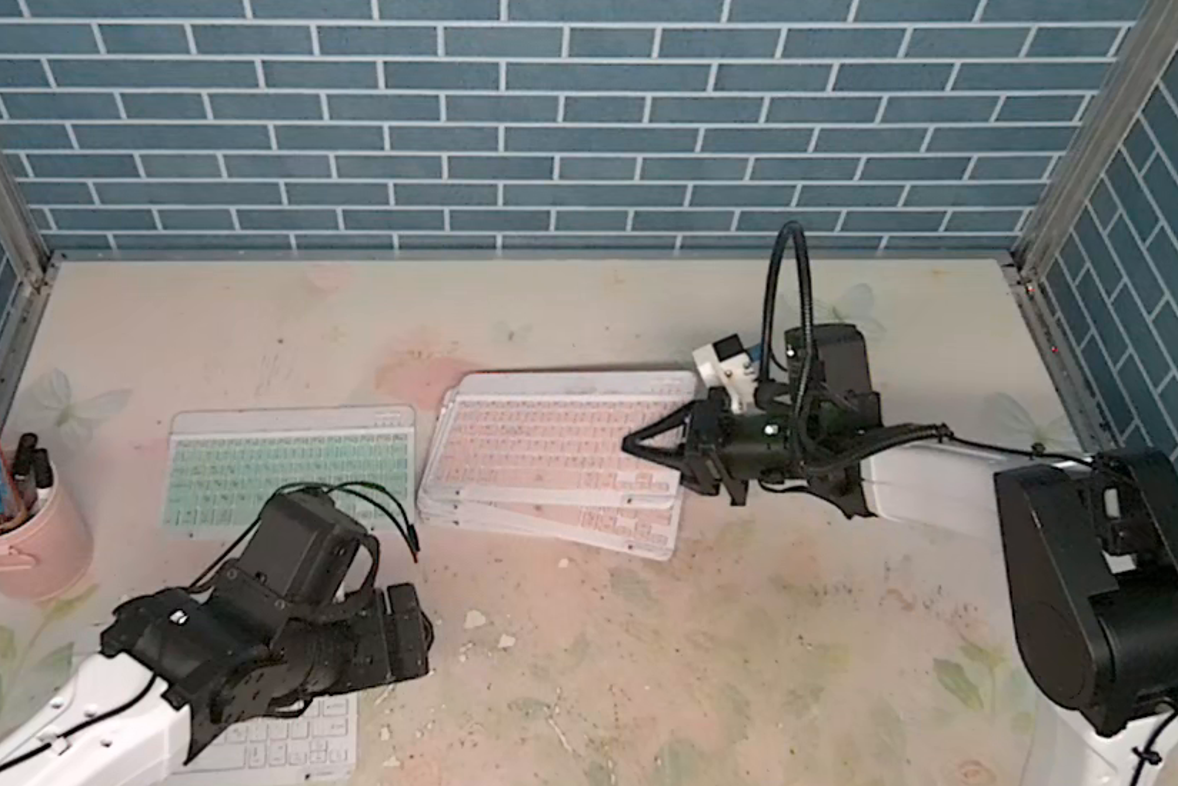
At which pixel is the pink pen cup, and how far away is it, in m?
(47, 555), 0.907 m
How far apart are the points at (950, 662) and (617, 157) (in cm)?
60.4
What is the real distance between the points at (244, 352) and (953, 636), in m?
0.757
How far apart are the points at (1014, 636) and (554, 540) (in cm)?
47.2
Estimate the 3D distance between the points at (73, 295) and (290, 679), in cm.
70.9
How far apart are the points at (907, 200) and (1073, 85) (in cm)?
20.3
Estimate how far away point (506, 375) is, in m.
1.081
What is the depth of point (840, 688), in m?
0.907
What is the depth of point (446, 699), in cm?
90.2
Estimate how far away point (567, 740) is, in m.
0.875
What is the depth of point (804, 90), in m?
1.097
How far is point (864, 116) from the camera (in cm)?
112.3
